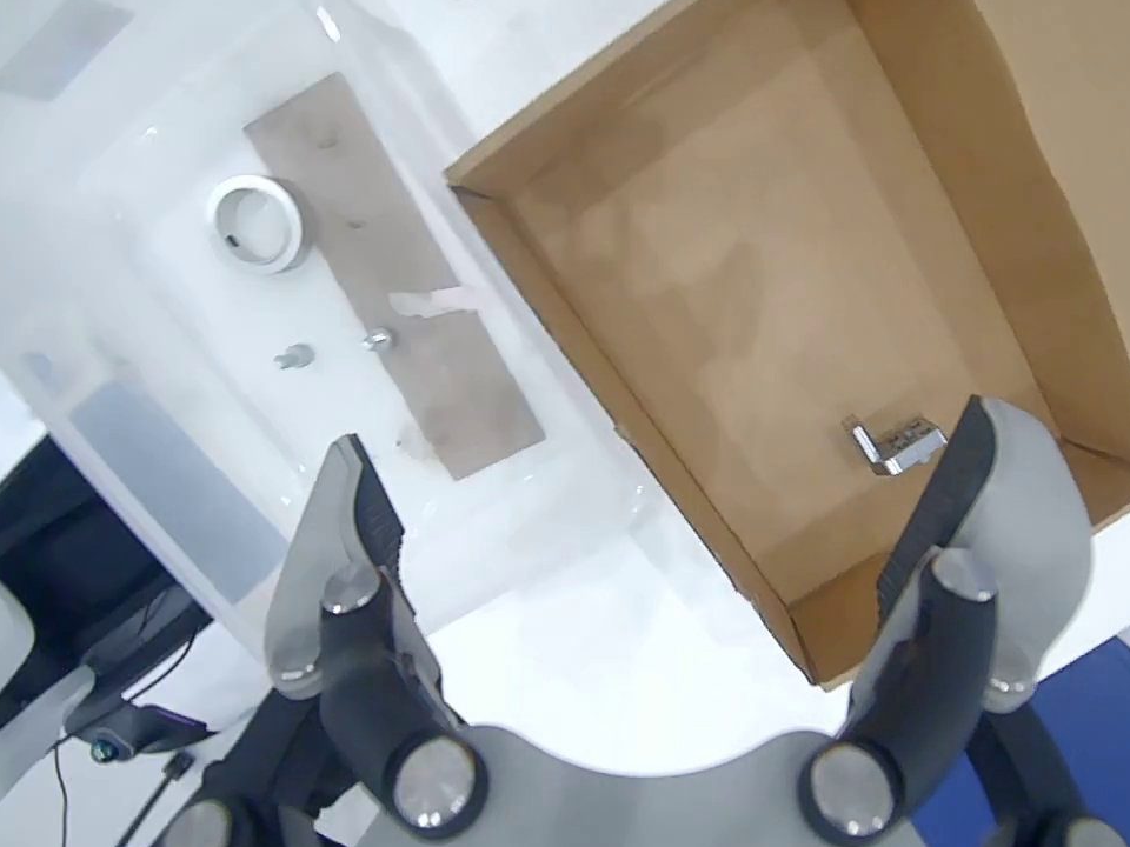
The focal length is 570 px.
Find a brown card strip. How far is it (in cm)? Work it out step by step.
Pixel: (453, 386)
Edges: (292, 99), (501, 459)
Span in the image = sqrt((501 - 292)^2 + (459 - 99)^2) = 416 px
True span ≈ 21.8 cm
Distance from the camera = focal length * true span / span in the image = 570 * 21.8 / 416 = 29.9 cm
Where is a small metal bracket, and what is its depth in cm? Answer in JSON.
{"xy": [892, 445], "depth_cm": 32.1}
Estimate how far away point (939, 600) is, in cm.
7.7
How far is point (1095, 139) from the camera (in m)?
0.24
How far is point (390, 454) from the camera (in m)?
0.33
